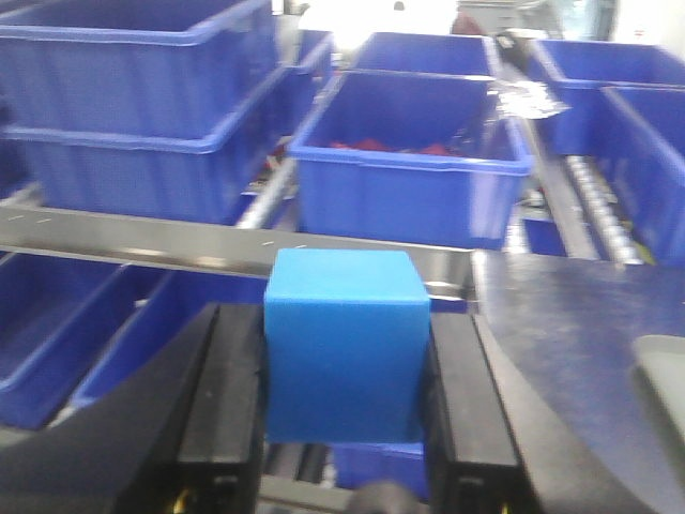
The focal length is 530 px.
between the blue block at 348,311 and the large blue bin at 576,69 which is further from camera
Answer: large blue bin
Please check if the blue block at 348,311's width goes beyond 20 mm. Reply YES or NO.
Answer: YES.
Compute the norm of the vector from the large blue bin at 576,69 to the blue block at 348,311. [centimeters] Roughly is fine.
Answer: 160
